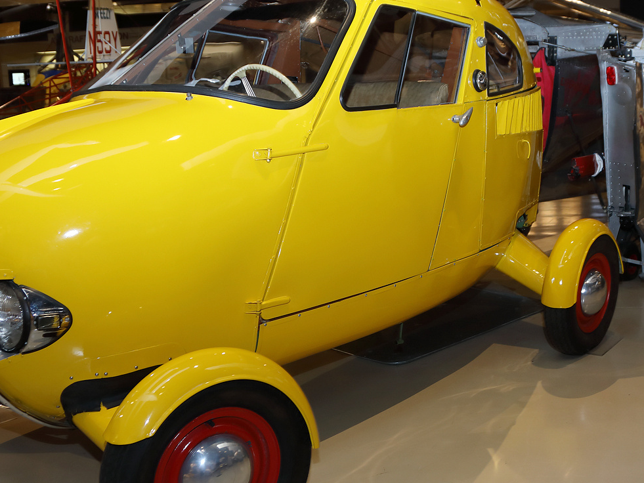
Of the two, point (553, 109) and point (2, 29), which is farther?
point (2, 29)

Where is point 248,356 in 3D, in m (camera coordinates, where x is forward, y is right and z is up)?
(2.26, -0.25, -0.39)

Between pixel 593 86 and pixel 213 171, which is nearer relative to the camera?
pixel 213 171

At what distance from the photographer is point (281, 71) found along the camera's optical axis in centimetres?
337

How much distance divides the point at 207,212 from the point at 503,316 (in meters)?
2.97

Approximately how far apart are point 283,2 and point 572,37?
11.9ft

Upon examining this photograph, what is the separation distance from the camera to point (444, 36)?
3.37 m

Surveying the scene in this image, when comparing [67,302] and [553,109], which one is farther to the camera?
[553,109]

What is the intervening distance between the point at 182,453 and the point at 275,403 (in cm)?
34

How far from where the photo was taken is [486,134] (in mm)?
3441

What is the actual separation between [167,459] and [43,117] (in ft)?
4.76

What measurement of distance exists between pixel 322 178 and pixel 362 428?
1.31 metres

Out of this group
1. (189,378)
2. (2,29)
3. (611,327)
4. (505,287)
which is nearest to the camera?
(189,378)

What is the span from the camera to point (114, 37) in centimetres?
727

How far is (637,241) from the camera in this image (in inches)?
214

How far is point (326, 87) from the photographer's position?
268cm

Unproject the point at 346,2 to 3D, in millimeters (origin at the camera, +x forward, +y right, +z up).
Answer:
(2901, 106, 1014)

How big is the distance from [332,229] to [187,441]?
3.28 ft

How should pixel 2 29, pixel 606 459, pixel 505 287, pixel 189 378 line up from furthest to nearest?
pixel 2 29
pixel 505 287
pixel 606 459
pixel 189 378

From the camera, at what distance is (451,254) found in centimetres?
338

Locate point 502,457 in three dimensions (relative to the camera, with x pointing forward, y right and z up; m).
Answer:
(2.94, 0.78, -0.94)

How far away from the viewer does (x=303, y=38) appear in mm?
3149

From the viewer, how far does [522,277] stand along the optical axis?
13.1ft
